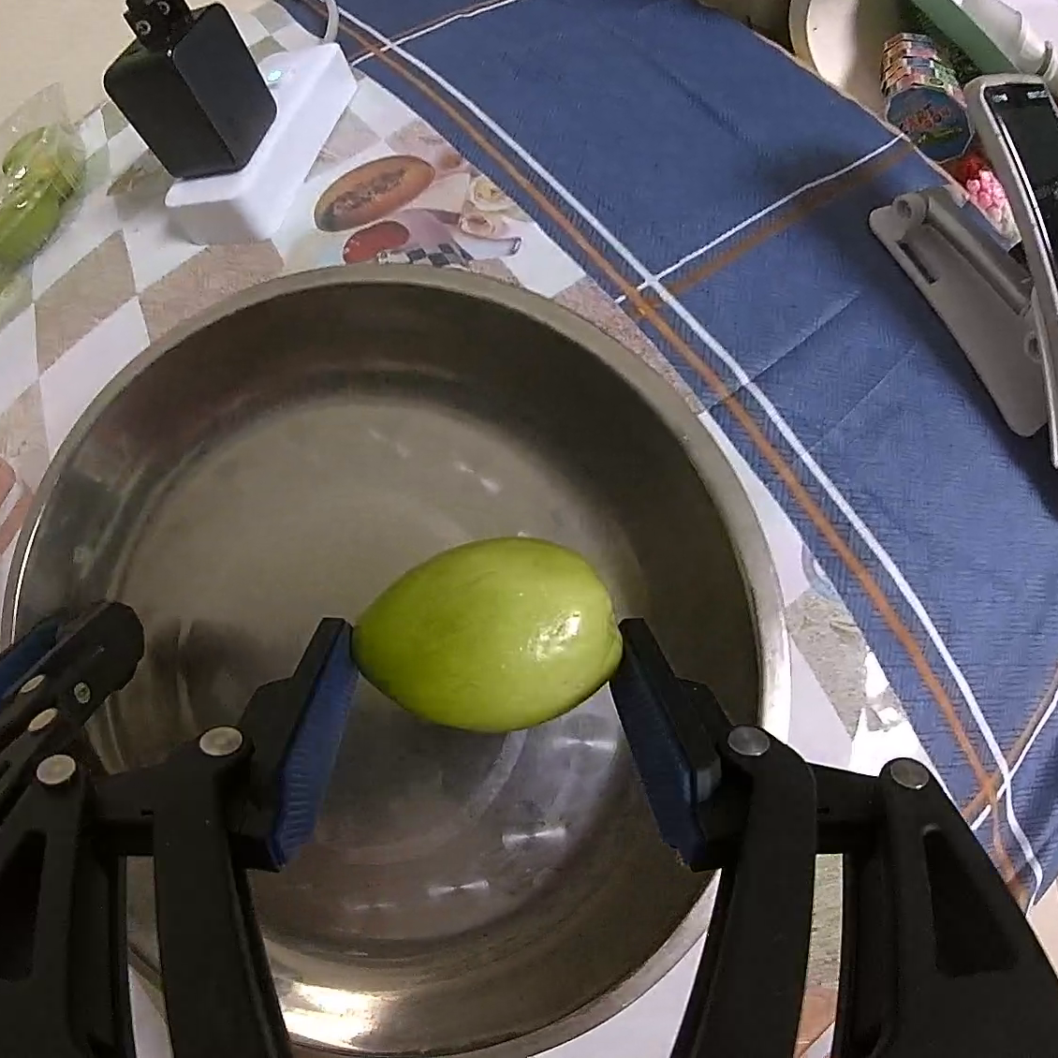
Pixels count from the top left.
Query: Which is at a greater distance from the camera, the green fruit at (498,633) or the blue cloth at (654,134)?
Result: the blue cloth
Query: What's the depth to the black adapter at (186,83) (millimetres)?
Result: 141 millimetres
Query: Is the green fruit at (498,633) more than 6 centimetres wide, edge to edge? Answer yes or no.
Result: no
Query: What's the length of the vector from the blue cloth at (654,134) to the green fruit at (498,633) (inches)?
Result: 8 inches
